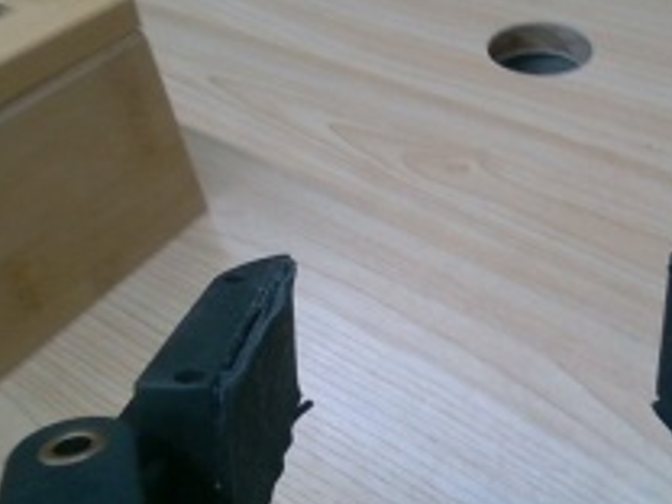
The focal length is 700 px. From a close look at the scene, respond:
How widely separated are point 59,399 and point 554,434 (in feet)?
0.482

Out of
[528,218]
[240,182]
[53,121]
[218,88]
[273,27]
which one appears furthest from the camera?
[273,27]

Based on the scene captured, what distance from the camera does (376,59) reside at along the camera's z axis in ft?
1.107

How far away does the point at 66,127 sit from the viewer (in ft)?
0.708

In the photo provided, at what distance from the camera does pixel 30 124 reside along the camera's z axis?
0.677 feet

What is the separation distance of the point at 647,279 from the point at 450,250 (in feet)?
0.218

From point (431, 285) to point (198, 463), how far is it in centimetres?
16.9

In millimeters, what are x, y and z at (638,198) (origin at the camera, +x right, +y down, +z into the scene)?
(111, -20, 247)

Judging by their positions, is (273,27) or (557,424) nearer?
(557,424)

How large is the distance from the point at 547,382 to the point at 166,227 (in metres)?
0.144

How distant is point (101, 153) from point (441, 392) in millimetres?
128

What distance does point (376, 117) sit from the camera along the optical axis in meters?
0.304

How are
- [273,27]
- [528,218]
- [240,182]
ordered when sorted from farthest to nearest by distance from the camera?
[273,27] → [240,182] → [528,218]

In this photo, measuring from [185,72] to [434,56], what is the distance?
120mm

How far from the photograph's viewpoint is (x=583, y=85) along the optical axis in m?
0.301

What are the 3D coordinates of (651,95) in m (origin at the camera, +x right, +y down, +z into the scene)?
(0.137, -0.068, 0.291)

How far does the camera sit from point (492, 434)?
7.52 inches

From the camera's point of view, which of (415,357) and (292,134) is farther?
(292,134)

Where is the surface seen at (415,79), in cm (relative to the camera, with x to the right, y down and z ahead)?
(3.7, -7.9, 32.2)

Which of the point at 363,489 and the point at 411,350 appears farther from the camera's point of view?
the point at 411,350

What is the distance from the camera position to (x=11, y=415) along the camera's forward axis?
221 millimetres

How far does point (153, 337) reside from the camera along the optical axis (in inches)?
9.23

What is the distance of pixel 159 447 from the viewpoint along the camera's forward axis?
0.231 feet
